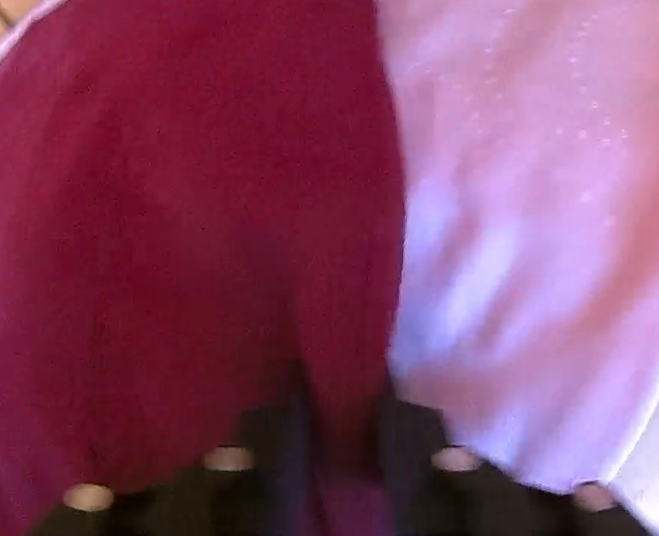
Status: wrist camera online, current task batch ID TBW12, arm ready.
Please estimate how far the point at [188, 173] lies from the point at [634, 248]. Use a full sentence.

Measured in 3D, the distance from the point at [188, 173] to the point at [634, 248] is 0.145 m.

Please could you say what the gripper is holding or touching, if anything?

The gripper appears to be touching the dark red fabric between its fingers.

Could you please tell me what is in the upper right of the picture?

Pale pink fabric

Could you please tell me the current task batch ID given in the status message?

The current task batch ID is TBW12.

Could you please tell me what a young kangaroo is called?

A young kangaroo is called a joey.

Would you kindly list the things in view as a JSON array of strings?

["dark red fabric", "pale pink fabric", "black gripper fingers"]

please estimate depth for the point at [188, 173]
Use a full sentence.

The point at [188, 173] appears at a camera distance of 0.155 m.

